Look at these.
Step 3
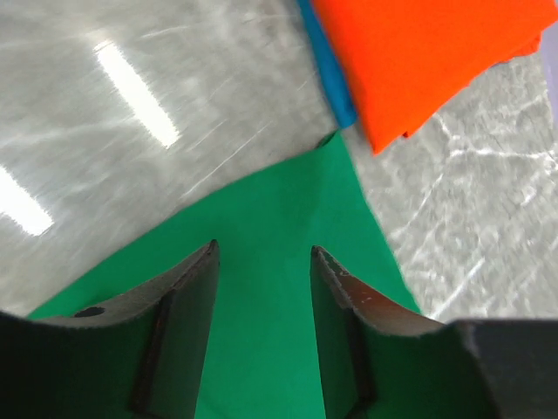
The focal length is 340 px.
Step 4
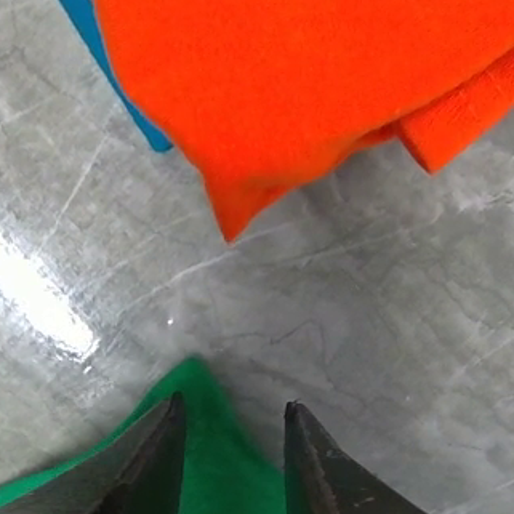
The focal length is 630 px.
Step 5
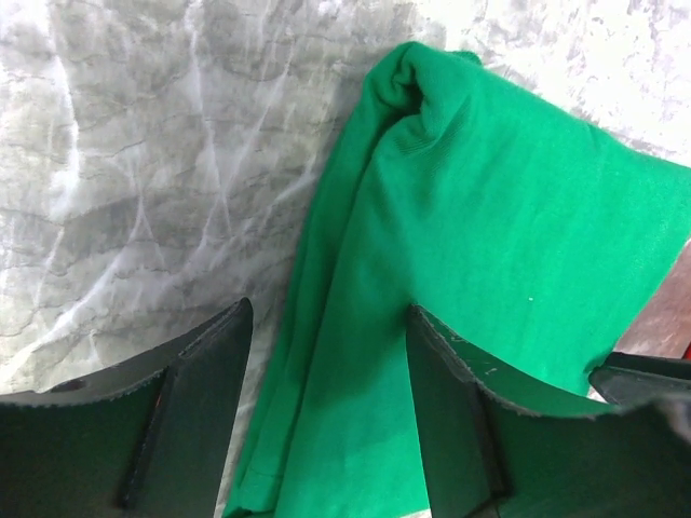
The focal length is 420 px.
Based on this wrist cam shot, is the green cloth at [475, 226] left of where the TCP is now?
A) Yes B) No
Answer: B
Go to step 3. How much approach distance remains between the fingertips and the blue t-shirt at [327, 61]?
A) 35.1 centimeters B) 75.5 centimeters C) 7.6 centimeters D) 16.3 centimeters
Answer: D
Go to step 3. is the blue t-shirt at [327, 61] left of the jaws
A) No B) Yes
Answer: A
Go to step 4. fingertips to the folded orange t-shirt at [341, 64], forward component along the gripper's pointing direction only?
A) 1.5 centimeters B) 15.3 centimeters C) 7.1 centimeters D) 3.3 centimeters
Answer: A
